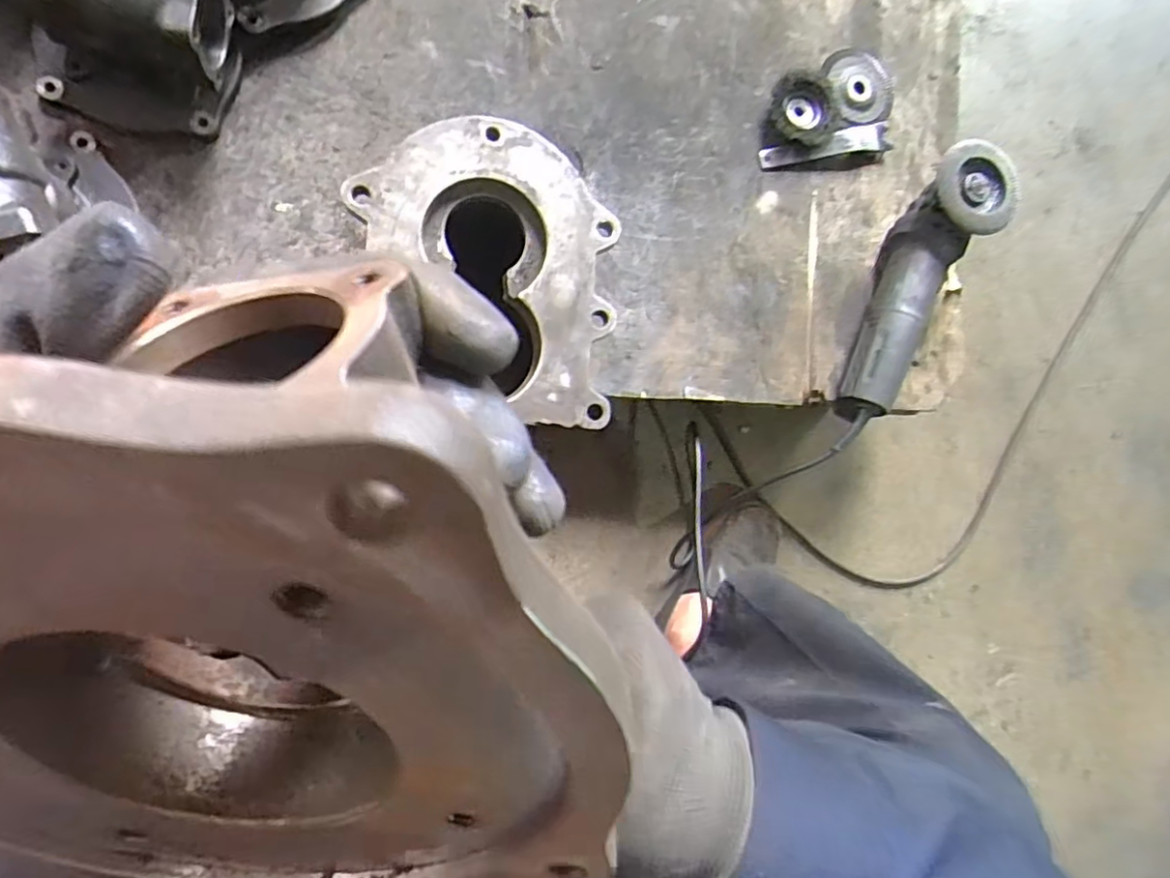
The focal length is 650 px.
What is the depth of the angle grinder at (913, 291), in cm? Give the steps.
Endpoints: (1000, 149), (834, 409)
Physical size ≈ 33.6 cm
Apparent size = √((1000 - 834)² + (409 - 149)²) = 308 px
Depth = focal length × physical size / apparent size = 650 × 33.6 / 308 = 70.9 cm
